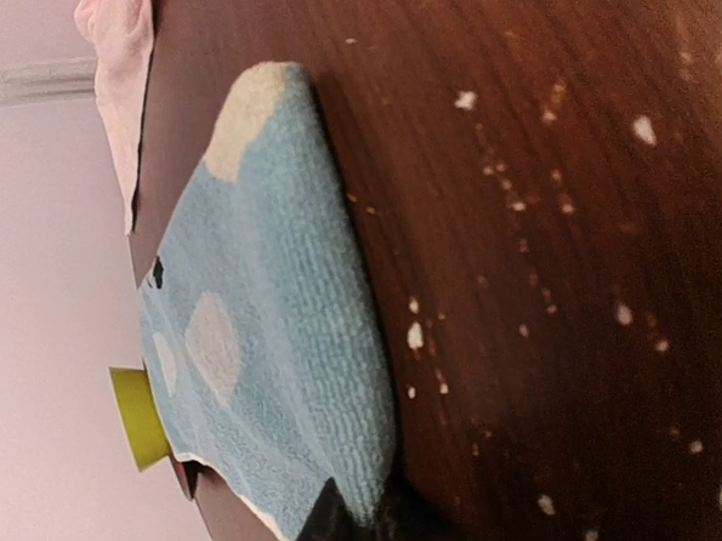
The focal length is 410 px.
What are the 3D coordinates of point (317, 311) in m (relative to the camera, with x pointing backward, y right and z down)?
(-0.086, -0.009, 0.009)

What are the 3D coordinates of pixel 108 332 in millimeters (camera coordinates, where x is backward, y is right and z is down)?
(-477, -342, 82)

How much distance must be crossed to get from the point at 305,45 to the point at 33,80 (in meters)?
0.68

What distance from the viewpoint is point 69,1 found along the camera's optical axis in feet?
1.26

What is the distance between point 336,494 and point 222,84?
5.80 inches

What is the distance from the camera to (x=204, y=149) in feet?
0.56

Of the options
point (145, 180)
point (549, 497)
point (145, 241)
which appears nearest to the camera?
point (549, 497)

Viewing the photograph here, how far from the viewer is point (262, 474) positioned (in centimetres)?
12.8

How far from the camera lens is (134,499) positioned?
420 mm

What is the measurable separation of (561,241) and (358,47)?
0.06 m

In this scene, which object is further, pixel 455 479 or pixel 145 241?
pixel 145 241

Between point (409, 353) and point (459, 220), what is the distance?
0.096 feet

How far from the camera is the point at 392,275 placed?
0.266ft

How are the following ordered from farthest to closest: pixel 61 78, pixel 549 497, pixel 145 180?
pixel 61 78 > pixel 145 180 > pixel 549 497

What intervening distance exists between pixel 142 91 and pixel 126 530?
519 millimetres

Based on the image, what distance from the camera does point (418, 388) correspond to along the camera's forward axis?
79 mm

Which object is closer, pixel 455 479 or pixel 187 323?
pixel 455 479

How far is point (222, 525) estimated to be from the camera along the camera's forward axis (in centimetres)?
32.7

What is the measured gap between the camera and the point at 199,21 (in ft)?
0.54

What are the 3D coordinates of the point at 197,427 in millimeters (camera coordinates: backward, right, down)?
(-198, -89, 84)

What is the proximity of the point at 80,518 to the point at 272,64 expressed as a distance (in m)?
0.57

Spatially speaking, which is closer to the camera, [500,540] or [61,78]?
[500,540]

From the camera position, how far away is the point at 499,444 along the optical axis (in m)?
0.06
